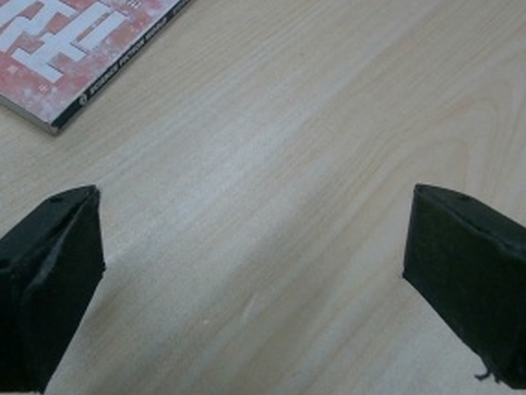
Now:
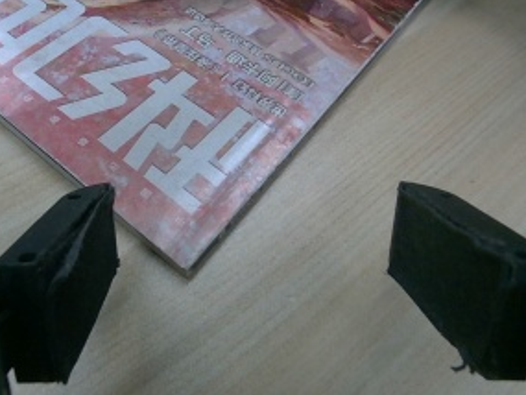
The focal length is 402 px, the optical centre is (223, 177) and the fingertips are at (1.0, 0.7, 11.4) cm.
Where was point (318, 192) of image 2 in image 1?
[172, 67]
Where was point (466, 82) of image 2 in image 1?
out of view
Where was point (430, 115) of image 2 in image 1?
[272, 7]
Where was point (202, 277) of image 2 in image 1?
[68, 135]
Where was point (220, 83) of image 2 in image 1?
out of view
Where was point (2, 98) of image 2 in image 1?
out of view
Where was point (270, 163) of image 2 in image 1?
[125, 43]
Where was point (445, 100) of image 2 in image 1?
out of view
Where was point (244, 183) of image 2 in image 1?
[101, 58]
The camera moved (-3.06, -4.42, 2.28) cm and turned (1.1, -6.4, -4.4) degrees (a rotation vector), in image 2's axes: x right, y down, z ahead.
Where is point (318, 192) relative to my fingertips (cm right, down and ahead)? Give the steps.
In image 1: (172, 67)
Lens distortion: small
Without the rotation = (172, 67) rotated by (-1.1, 6.4, 4.4) degrees = (225, 74)
Shift in y = 74 − 192 = -118 px
Pixels from centre = 74 − 177 = -103 px
Depth = (focal length × move down − pixels from centre × move ahead) ÷ shift = (402 × (-4.42) − (-103) × 2.28) ÷ (-118) = (-1776.84 − (-234.84)) ÷ (-118) = -1542 ÷ (-118) = 13.1 cm
Right of the camera = (x − centre x) × depth ÷ focal length = (318 − 223) × 13.1 ÷ 402 = 3.1 cm
Down from the camera = (y − centre y) × depth ÷ focal length = (192 − 177) × 13.1 ÷ 402 = 0.5 cm
From the fingertips = (right, down, depth) − fingertips = (3.1, 0.5, 13.1) − (1.0, 0.7, 11.4) = (2.1, -0.2, 1.7) cm
Between the fingers? no
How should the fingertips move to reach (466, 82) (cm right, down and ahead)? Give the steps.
In image 1: out of view, so can't triangulate
Depth ≈ 15.4 cm
Right of the camera = (x − centre x) × depth ÷ focal length = (466 − 223) × 15.4 ÷ 402 = 9.3 cm
Down from the camera = (y − centre y) × depth ÷ focal length = (82 − 177) × 15.4 ÷ 402 = -3.6 cm
From the fingertips = (right, down, depth) − fingertips = (9.3, -3.6, 15.4) − (1.0, 0.7, 11.4) = (8.3, -4.3, 4.0) cm
Between the fingers? no
